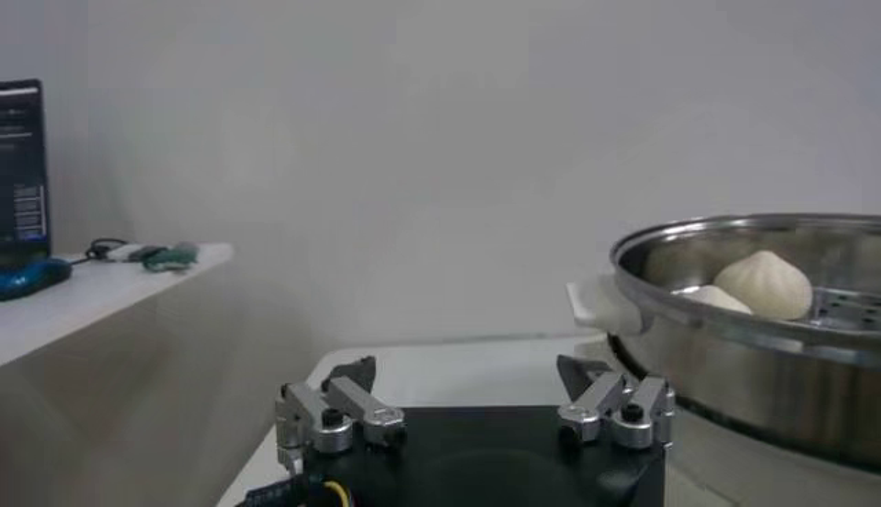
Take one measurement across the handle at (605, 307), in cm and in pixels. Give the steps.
Real span ≈ 4.1 cm
Opposite edges: (574, 316), (630, 301)
Apparent span = √((630 − 574)² + (316 − 301)²) = 58 px
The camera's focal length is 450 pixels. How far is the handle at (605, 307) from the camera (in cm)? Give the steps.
Distance from the camera = focal length × real span ÷ apparent span = 450 × 4.1 ÷ 58 = 31.8 cm
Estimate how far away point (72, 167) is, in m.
0.734
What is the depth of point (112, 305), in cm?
42.8
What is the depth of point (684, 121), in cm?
62.9
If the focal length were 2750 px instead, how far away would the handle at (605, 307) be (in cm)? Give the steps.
Distance from the camera = focal length × real span ÷ apparent span = 2750 × 4.1 ÷ 58 = 194.4 cm
